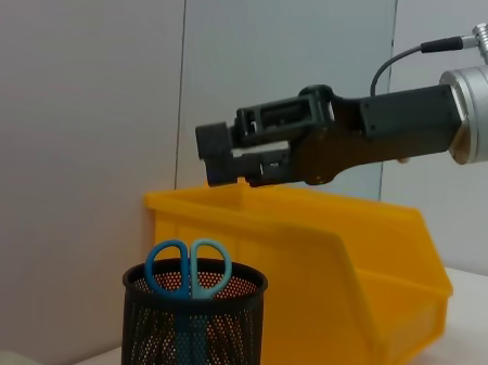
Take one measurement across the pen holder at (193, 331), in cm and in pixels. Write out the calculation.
Real size ≈ 7.7 cm
Edges: (123, 329), (261, 329)
Size in the image = 261 − 123 = 138 px
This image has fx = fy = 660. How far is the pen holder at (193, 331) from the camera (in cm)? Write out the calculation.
Depth = focal length × real size ÷ size in the image = 660 × 7.7 ÷ 138 = 36.8 cm
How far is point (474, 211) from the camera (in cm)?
83.3
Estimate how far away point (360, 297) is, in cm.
43.6
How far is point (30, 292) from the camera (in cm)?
46.4
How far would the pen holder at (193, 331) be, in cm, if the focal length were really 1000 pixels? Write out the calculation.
Depth = focal length × real size ÷ size in the image = 1000 × 7.7 ÷ 138 = 55.8 cm
